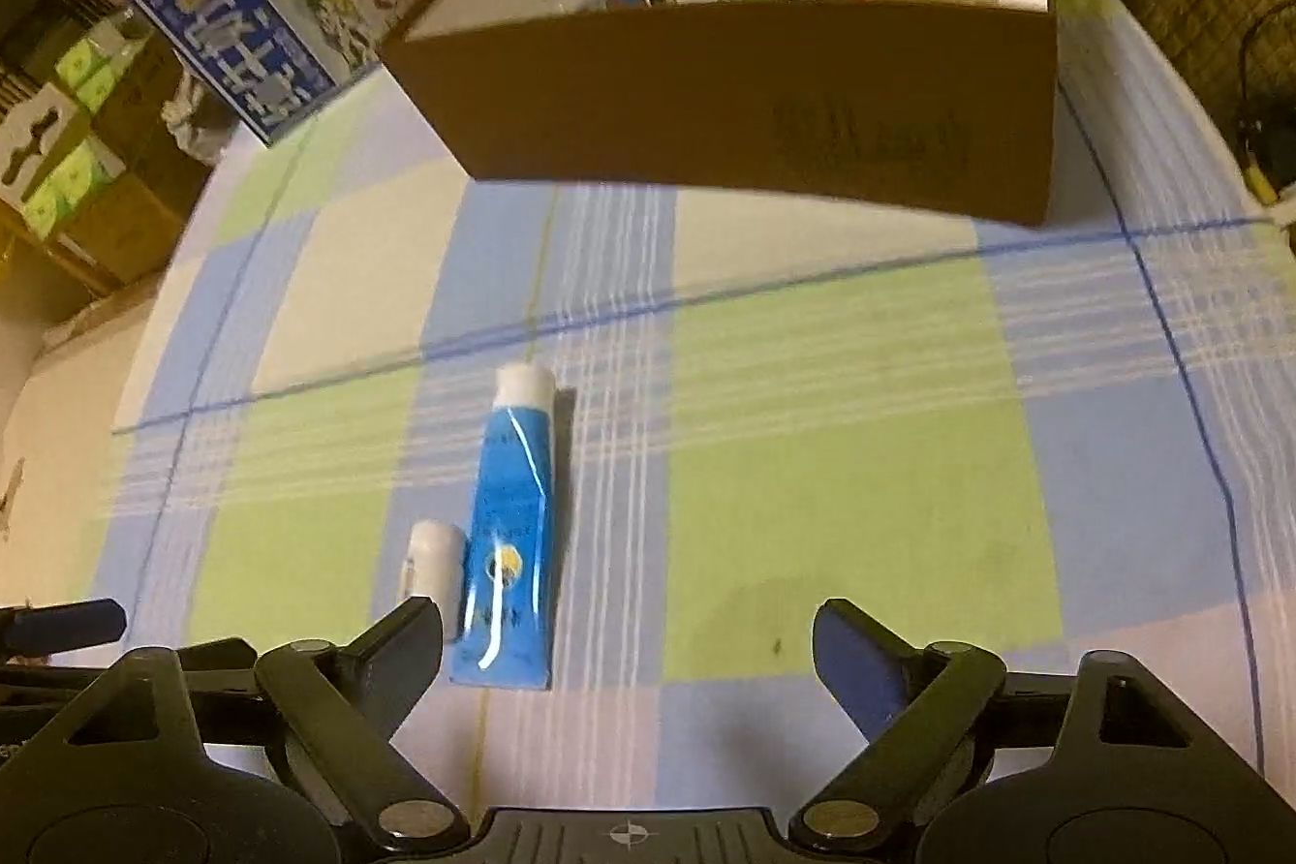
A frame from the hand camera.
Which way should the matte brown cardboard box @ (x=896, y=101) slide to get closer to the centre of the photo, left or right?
left
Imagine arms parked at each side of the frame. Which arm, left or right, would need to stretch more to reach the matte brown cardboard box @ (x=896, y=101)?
left
